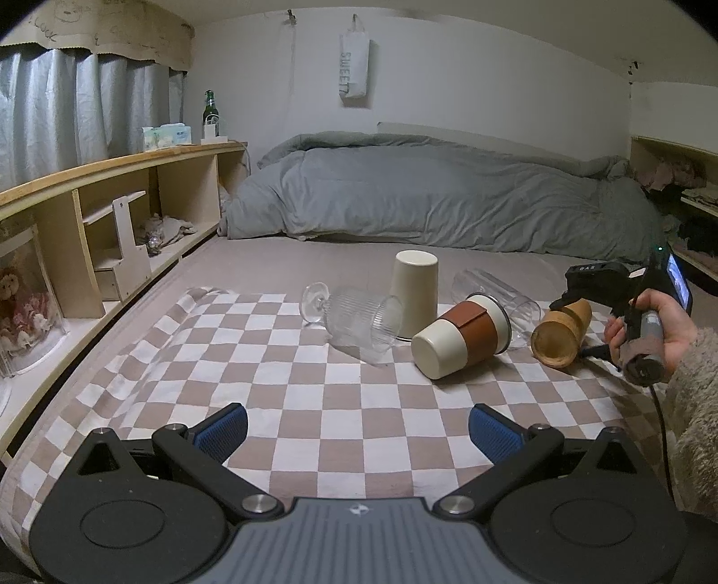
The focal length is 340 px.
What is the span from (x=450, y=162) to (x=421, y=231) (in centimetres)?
34.6

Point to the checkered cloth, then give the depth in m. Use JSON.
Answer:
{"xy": [313, 404], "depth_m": 0.328}

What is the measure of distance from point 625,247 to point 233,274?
140.5 cm

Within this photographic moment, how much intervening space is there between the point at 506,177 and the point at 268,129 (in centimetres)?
97.3

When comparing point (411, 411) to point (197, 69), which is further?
point (197, 69)

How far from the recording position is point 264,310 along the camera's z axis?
48.2cm

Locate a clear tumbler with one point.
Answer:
[498, 292]

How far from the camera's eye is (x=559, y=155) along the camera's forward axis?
119.1 centimetres

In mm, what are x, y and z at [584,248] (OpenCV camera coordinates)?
(839, -296, 1024)

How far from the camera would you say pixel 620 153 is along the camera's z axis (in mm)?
1156

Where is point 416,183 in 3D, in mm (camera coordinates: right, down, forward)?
(188, -476, 1027)

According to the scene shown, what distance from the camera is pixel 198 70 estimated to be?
1.007 meters

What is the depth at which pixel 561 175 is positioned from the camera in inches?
44.13

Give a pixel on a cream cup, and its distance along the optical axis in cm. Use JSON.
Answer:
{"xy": [415, 288], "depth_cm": 40.7}

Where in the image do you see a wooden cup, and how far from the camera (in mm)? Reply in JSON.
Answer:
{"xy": [560, 332], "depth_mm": 363}

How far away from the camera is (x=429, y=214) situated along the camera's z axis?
100.7 centimetres

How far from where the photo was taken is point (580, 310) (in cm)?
38.9

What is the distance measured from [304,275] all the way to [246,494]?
72.7 centimetres

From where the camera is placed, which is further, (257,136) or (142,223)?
(257,136)

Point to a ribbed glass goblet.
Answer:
(354,323)

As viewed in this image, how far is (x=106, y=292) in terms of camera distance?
523mm

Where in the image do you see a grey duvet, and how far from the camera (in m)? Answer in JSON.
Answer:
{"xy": [426, 197], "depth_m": 1.009}

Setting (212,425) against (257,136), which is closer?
(212,425)
